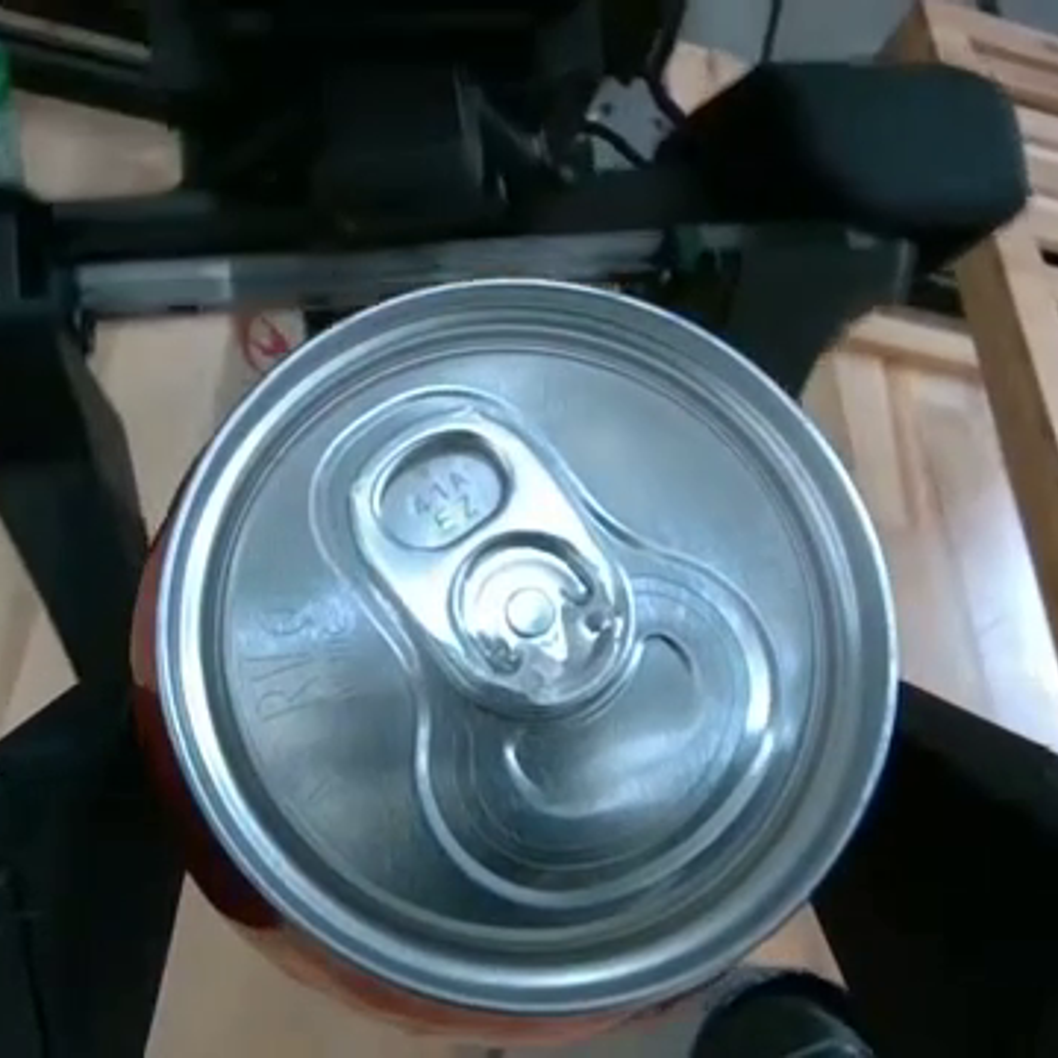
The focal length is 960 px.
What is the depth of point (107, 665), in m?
0.143
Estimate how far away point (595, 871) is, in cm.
6.7
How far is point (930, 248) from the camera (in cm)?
13.6
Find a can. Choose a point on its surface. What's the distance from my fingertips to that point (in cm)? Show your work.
Where the fingertips would meet: pixel (512, 684), depth ≈ 10.9 cm
Can: pixel (515, 642), depth ≈ 6.9 cm
Forward = object depth - fingertip depth = 6.9 - 10.9 = -4.0 cm
Right of the fingertips ≈ -0.4 cm
Down from the fingertips ≈ -1.0 cm
Distance = sqrt(forward^2 + right^2 + down^2) = sqrt((-4.0)^2 + (-0.4)^2 + (-1.0)^2) = 4.1 cm
